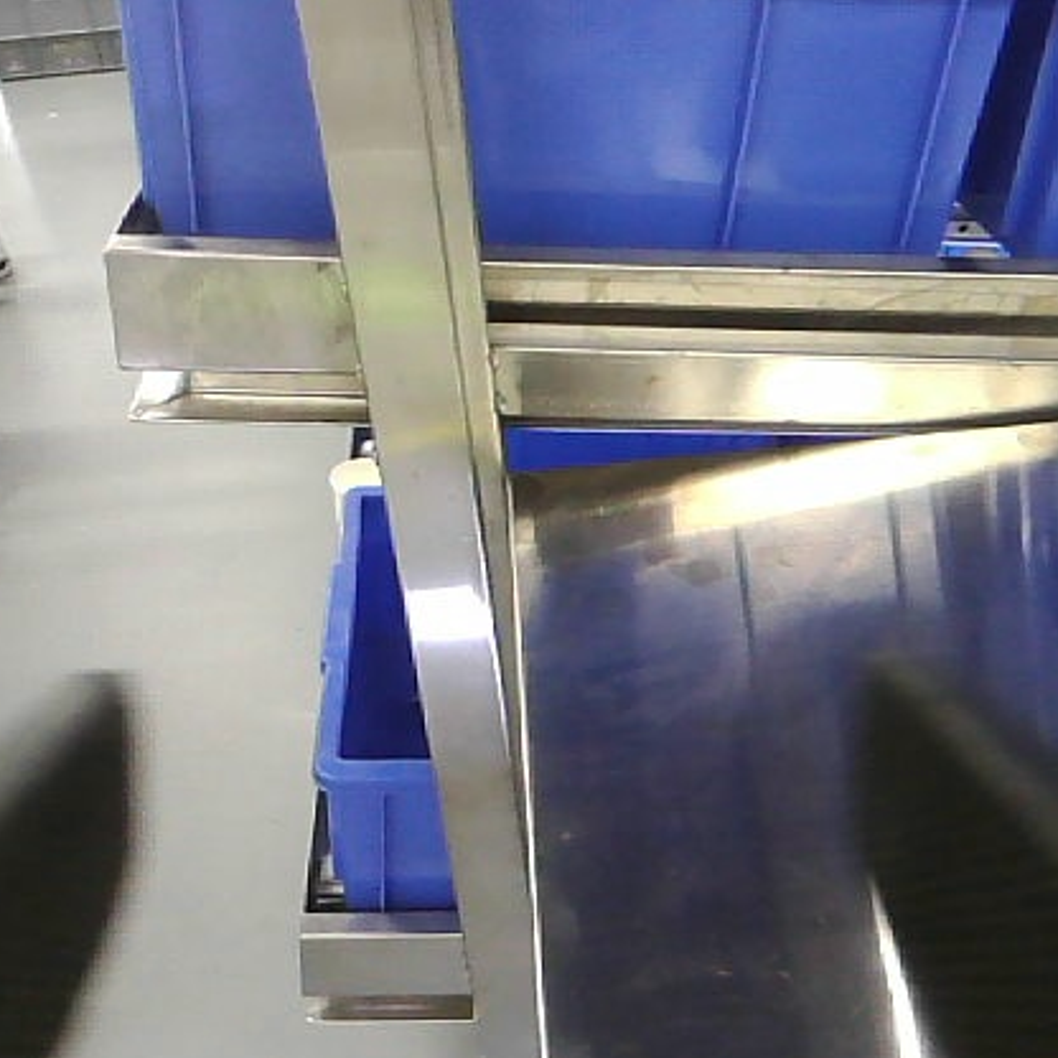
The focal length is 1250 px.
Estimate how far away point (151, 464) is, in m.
2.138
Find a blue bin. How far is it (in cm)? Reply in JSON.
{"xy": [372, 766], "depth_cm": 94.9}
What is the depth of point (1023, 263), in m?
0.685
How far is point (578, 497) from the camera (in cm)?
62.8
